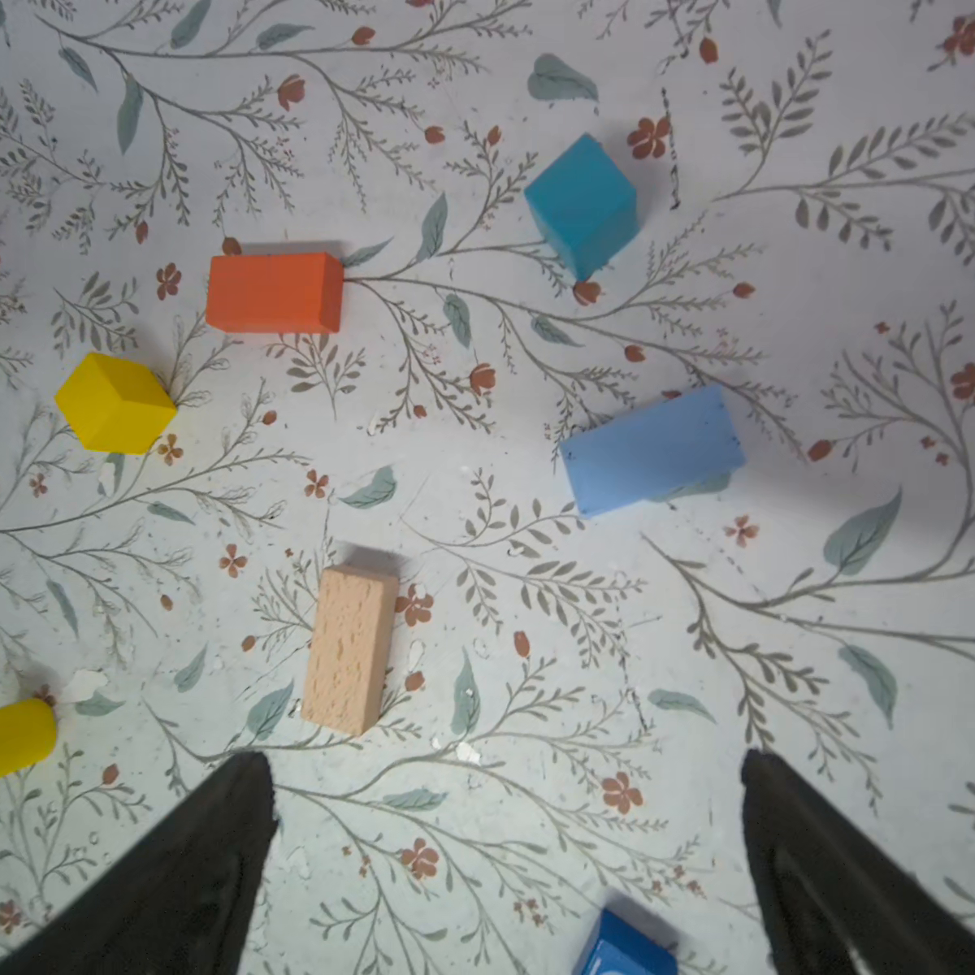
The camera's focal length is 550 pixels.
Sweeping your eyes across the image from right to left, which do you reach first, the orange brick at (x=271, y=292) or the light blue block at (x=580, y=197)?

the light blue block

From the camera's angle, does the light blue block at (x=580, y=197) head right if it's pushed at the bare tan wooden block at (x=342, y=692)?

no

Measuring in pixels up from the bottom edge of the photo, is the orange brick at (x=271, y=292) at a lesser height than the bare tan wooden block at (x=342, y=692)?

no

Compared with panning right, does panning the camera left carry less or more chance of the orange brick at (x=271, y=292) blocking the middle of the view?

more

